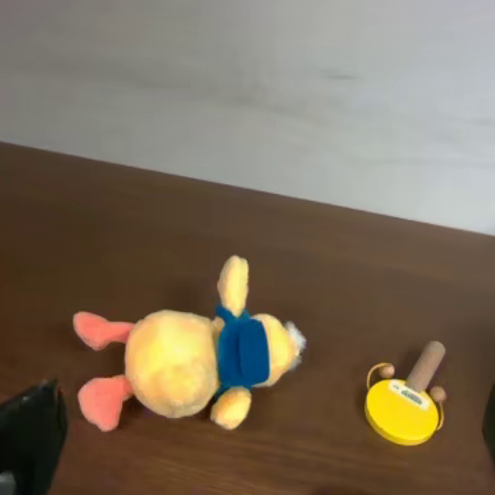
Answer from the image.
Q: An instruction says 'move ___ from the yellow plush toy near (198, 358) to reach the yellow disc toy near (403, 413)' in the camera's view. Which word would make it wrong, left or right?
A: left
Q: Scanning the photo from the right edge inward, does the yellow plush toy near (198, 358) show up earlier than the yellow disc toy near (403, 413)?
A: no
